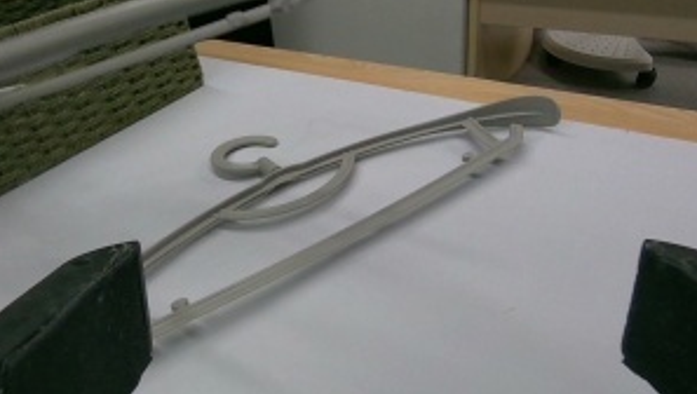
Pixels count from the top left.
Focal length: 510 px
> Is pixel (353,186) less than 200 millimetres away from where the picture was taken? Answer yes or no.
no
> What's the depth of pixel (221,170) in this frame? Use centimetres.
Roughly 41.7 centimetres.
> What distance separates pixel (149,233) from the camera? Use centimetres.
Estimated at 36.4 centimetres.
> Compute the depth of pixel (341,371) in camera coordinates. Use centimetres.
It's roughly 25.3 centimetres from the lens.
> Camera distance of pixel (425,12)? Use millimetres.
Depth: 1548 millimetres.
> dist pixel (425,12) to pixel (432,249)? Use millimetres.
I get 1369 millimetres.
